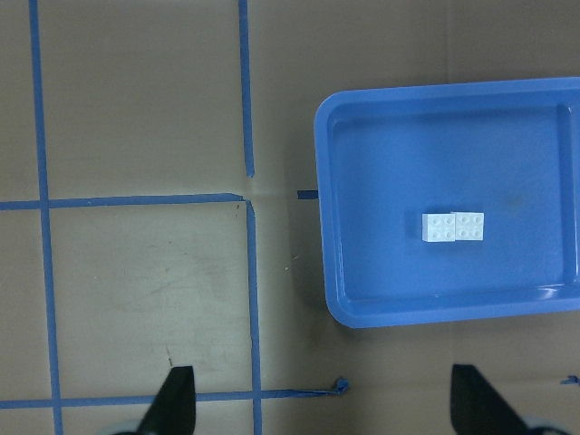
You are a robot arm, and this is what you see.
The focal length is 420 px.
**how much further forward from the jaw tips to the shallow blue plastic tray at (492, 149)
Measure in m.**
0.36

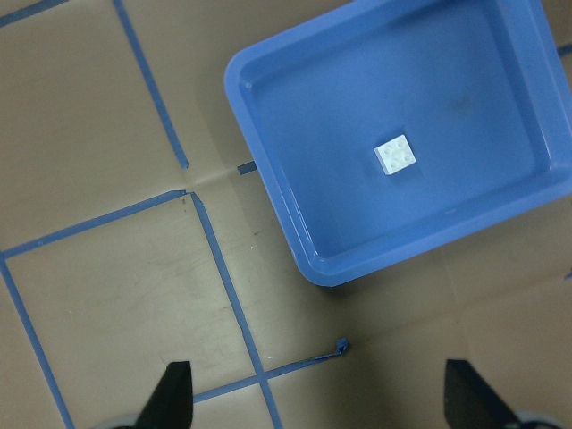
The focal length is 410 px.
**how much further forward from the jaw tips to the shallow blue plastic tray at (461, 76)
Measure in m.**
0.32

